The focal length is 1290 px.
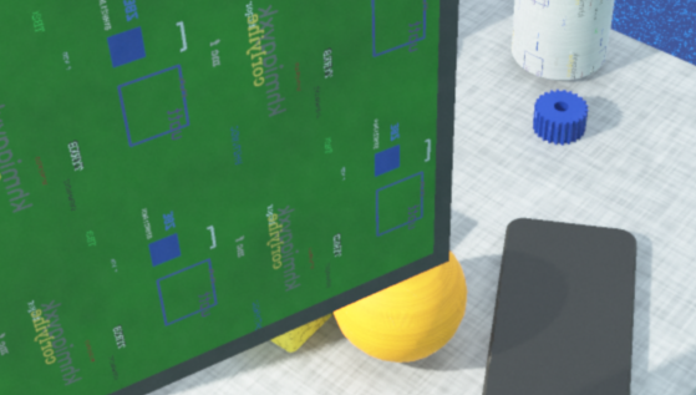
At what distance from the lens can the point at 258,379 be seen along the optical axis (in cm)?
67.6

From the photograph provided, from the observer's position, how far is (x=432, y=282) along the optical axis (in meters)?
0.642

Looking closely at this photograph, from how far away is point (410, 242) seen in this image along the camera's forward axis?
557 millimetres

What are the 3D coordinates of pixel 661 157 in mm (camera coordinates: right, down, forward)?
(192, -24, 786)

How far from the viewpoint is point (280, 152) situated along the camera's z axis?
0.482 metres

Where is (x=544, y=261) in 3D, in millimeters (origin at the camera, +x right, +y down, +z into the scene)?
(110, 35, 718)

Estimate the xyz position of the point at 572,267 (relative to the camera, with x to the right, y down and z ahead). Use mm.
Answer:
(124, 39, 714)

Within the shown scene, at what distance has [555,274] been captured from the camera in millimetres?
711

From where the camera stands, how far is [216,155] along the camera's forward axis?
0.466 meters

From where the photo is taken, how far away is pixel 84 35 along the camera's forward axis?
0.405 meters

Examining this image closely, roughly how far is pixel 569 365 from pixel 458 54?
10.72 inches

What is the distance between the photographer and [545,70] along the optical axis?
830 mm

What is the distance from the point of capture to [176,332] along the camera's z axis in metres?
0.517
